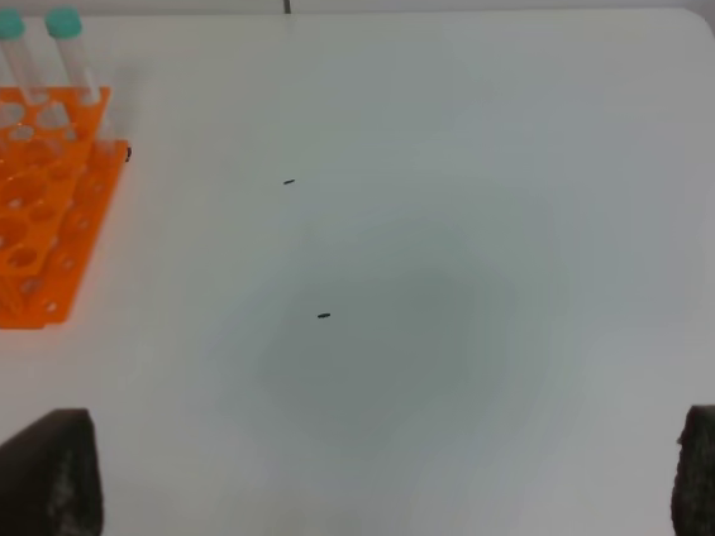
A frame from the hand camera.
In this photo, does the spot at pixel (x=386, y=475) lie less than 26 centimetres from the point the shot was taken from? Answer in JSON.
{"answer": false}

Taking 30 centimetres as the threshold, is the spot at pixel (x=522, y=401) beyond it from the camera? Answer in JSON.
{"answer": true}

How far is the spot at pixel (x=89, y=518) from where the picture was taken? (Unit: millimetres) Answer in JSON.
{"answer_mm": 115}

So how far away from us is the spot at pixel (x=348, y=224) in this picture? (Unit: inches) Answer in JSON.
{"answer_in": 20}

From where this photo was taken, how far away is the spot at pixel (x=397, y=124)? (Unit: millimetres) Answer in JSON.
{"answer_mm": 587}

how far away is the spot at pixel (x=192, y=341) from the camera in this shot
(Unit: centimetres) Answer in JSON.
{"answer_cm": 46}

